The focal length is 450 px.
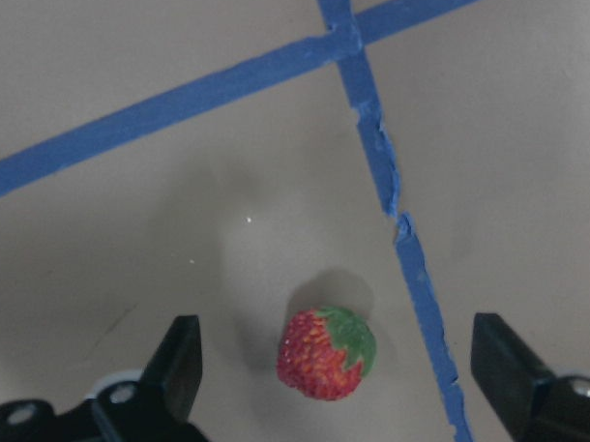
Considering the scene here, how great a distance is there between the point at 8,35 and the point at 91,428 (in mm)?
109

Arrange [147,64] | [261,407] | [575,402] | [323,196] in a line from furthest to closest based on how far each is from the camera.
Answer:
[261,407] > [323,196] > [147,64] > [575,402]

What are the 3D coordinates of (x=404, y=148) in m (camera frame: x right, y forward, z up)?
(0.038, 0.155, 0.025)

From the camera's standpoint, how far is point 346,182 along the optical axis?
15.6 centimetres

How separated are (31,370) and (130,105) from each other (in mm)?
104

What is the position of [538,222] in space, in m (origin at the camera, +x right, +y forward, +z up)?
(0.094, 0.173, -0.001)

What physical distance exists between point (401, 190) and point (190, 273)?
81mm

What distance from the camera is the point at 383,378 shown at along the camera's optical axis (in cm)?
18.9

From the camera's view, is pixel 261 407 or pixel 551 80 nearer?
pixel 551 80

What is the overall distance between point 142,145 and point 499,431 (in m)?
0.20

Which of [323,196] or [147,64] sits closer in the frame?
[147,64]

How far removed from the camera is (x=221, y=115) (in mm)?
143

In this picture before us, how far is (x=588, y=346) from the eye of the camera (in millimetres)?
199

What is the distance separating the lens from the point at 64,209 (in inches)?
5.81

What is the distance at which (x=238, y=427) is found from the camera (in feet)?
0.61

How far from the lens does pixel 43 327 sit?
0.528 feet

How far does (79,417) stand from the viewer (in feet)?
0.33

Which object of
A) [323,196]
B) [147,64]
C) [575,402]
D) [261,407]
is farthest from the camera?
[261,407]

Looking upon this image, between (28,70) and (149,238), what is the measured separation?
0.06 metres

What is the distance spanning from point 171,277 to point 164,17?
0.08 metres

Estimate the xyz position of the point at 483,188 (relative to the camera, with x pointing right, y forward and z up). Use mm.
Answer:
(69, 164, 12)

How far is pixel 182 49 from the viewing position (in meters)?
0.14
